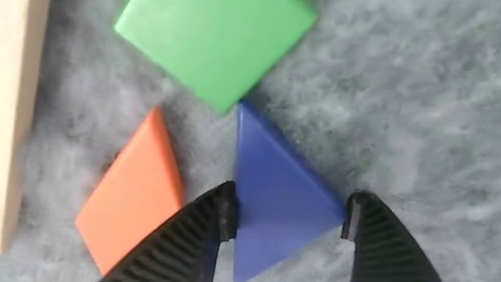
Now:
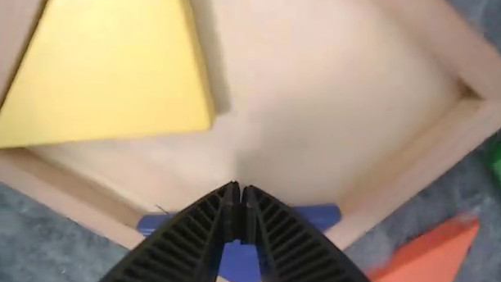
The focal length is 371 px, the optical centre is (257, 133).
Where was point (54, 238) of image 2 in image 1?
out of view
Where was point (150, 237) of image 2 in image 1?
on the gripper
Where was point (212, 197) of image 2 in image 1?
on the gripper
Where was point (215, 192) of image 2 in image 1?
on the gripper
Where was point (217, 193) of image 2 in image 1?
on the gripper
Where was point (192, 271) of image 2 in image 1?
on the gripper
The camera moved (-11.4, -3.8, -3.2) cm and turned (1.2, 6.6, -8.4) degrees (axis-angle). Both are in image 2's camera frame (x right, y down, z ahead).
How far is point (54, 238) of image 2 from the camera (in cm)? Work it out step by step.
Same point in image 1: out of view, so can't triangulate
Estimated depth ≈ 14.9 cm
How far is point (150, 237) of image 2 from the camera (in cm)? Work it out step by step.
Same point in image 1: it moves with the camera, so can't triangulate
Estimated depth ≈ 9.7 cm
